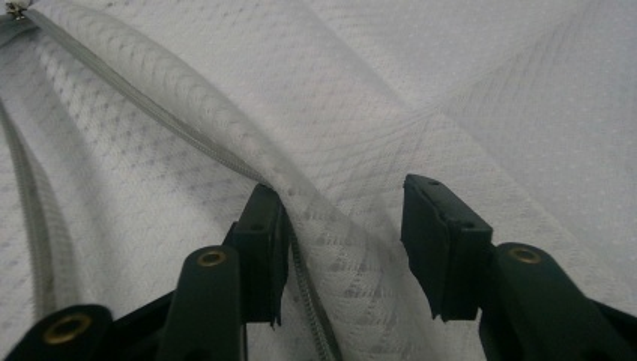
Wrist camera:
The camera's distance to the surface at 448,97 comes out to 141 millimetres.
The surface at 492,119 sits deeper in the scene than the surface at 574,265, by 22 millimetres.
Relative to the camera, the surface at 362,178 sits at a depth of 113 millimetres.
The straight-line distance between the surface at 448,97 and the surface at 308,322 is 108 millimetres.
The surface at 308,322 lies at roughly 91 millimetres from the camera.
From the lens, the surface at 59,133 is about 108 millimetres away.
